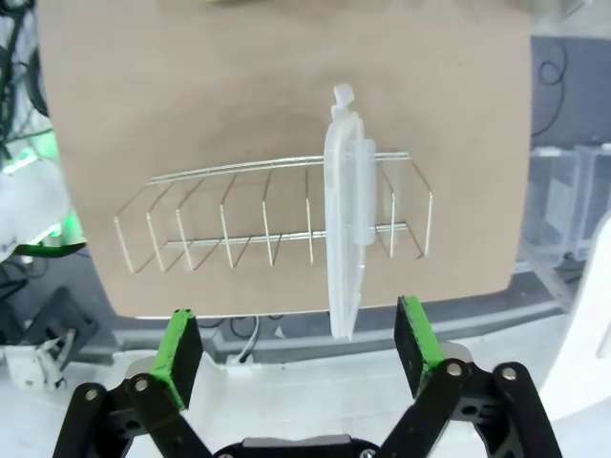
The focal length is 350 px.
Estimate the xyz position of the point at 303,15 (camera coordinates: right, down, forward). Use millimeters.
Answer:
(-2, -224, 305)

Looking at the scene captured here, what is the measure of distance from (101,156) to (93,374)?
6.077 feet

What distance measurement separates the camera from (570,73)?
1.027 metres

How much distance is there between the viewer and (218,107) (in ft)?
1.149

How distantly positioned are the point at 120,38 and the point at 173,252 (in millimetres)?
277

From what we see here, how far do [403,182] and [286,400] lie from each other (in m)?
1.323

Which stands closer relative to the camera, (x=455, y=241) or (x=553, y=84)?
(x=455, y=241)

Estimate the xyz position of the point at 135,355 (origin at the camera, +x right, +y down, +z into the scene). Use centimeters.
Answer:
(-94.4, 66.2, 169.1)

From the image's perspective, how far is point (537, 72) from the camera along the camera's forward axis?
104.5 centimetres

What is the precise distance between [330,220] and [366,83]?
0.187m

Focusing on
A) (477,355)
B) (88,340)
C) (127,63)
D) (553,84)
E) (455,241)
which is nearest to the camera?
(127,63)

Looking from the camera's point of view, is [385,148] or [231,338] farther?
[231,338]

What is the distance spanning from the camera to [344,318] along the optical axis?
26.7cm

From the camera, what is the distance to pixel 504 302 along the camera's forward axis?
61.41 inches

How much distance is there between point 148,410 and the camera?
0.262ft

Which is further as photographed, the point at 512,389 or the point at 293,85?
the point at 293,85

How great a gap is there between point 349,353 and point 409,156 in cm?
144.4

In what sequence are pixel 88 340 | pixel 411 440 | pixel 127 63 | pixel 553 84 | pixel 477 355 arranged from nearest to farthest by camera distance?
pixel 411 440
pixel 127 63
pixel 553 84
pixel 477 355
pixel 88 340

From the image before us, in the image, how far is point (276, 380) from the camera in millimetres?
1540

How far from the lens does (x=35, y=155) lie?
49.9cm

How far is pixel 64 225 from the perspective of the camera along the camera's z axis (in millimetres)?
567

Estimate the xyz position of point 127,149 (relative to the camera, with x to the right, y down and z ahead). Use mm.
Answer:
(-214, -104, 372)

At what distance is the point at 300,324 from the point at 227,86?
1.432 meters
